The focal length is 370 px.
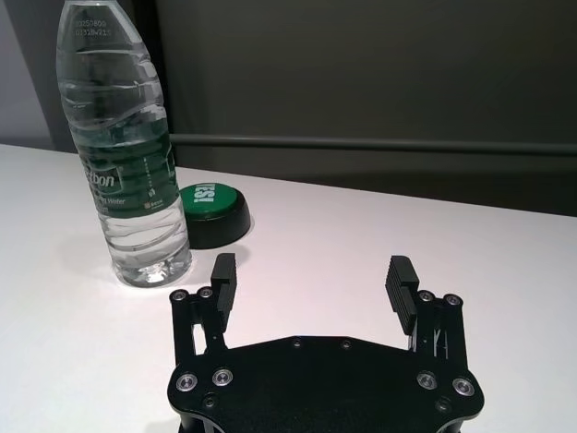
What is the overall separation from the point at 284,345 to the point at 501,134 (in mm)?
907

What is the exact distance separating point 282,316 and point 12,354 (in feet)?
0.59

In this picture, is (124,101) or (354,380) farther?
(124,101)

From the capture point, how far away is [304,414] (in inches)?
3.58

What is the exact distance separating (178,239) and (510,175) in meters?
0.87

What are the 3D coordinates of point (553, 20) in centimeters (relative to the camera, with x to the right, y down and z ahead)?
(52.1, -38.5, 71.4)

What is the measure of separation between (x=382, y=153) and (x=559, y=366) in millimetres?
726

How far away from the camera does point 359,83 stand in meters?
0.83

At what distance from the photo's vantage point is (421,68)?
2.598 feet

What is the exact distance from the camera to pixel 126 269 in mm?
287

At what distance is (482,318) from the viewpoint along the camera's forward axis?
0.27 metres

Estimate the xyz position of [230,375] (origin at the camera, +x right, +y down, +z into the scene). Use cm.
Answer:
(-1.6, 4.5, 10.2)

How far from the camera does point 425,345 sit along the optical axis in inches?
4.85

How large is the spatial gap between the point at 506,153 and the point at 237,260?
2.033 ft

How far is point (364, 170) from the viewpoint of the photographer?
93.9 cm

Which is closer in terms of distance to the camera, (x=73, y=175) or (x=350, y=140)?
(x=73, y=175)

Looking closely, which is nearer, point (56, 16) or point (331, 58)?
point (56, 16)

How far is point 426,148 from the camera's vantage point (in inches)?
27.70

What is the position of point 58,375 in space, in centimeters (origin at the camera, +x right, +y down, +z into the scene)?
(-14.4, 9.9, 22.4)

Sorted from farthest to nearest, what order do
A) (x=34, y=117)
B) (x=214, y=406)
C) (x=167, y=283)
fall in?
(x=34, y=117) > (x=167, y=283) > (x=214, y=406)

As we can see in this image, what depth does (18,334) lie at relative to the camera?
25.3cm

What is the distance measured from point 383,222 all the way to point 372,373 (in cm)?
29.7

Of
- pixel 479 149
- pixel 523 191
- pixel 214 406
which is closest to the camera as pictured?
pixel 214 406
